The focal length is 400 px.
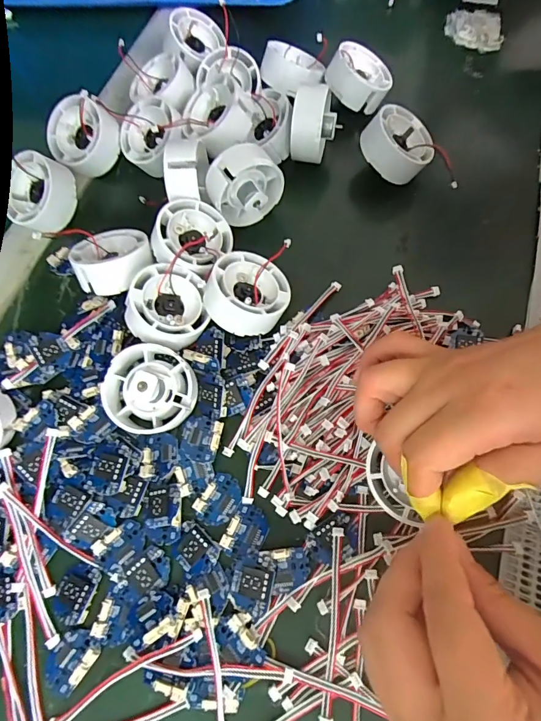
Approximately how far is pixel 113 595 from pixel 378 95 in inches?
16.17

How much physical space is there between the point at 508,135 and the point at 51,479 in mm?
576

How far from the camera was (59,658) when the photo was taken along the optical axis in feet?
0.71

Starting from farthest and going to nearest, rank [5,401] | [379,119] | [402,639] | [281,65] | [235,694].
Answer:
1. [281,65]
2. [379,119]
3. [5,401]
4. [235,694]
5. [402,639]

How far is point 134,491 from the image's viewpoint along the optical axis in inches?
9.49

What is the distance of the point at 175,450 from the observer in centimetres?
24.6

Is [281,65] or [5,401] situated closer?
[5,401]

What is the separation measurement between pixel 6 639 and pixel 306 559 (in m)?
0.17

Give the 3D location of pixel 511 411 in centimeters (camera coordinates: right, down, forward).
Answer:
(9.1, 1.9, 15.2)

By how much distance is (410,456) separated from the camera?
171mm

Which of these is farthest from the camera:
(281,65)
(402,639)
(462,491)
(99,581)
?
(281,65)

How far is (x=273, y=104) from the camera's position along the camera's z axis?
0.32 meters

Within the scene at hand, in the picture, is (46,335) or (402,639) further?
(46,335)

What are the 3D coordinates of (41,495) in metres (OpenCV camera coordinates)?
(-0.139, 0.082, 0.245)

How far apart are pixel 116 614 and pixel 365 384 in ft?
0.60

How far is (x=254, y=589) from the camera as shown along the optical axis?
21.5cm

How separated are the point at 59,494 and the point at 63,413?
0.163ft

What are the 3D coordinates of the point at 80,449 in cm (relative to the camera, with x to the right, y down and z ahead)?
(-11.7, 5.5, 24.8)

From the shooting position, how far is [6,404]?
259 mm

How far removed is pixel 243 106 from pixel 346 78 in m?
0.10

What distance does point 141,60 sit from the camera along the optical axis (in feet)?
1.32

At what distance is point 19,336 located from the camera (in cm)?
28.6

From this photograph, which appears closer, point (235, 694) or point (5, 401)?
point (235, 694)
